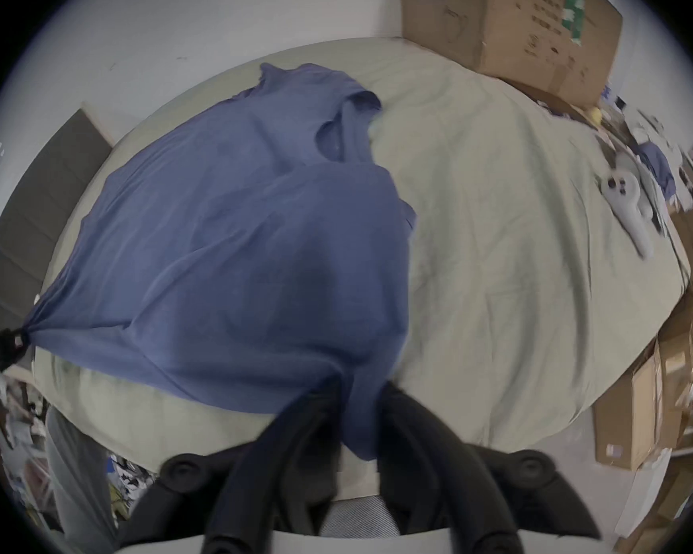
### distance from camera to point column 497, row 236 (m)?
Approximately 0.14 m.

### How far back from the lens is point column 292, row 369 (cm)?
Approximately 12 cm.

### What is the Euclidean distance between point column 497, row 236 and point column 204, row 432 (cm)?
Approximately 26 cm.

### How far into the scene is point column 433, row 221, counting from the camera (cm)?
Approximately 15 cm.

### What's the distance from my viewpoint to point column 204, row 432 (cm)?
Approximately 12 cm.

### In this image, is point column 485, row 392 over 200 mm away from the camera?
No.

